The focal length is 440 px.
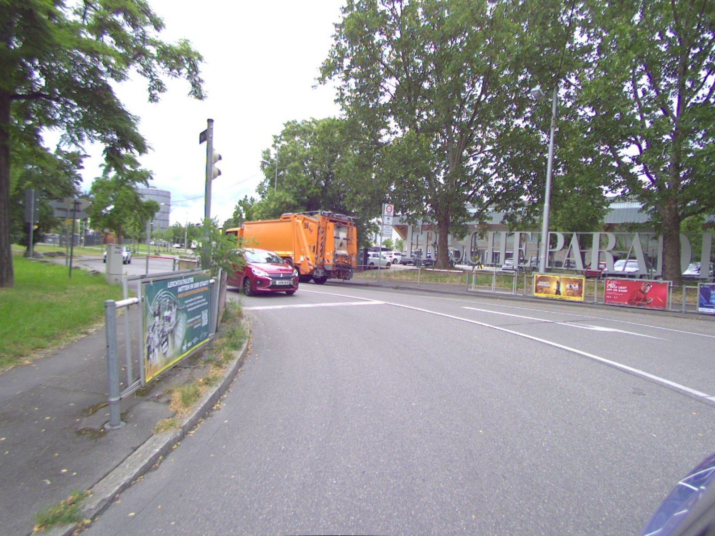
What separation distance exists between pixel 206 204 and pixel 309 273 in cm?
1564

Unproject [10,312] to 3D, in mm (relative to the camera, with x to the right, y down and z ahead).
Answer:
(-5207, 641, 6421)

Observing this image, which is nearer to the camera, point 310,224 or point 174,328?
point 174,328

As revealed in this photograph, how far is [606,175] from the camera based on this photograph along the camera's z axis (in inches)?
852

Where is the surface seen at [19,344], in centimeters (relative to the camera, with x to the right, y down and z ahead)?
(-405, 88, 513)

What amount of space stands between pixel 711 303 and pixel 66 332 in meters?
17.4

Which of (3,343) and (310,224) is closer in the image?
(3,343)

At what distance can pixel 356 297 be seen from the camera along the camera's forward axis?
45.1ft

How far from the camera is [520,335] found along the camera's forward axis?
8177 mm

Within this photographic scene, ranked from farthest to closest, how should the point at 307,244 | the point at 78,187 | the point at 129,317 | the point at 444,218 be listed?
the point at 78,187, the point at 444,218, the point at 307,244, the point at 129,317

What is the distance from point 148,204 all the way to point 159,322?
60439 mm

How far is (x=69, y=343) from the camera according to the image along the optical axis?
5.61 m

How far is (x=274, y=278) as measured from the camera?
13.4m

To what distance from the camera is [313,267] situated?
20860mm

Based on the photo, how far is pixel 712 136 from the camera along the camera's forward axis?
51.6ft

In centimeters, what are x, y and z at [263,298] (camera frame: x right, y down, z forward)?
(-275, 85, 1287)

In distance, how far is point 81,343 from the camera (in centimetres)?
567

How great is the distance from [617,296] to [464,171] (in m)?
11.8

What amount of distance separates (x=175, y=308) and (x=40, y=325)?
2.73 metres

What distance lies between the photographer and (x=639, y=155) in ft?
57.6

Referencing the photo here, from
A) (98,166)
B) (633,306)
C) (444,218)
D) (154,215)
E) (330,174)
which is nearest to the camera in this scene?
(633,306)

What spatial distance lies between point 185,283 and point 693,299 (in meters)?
18.5
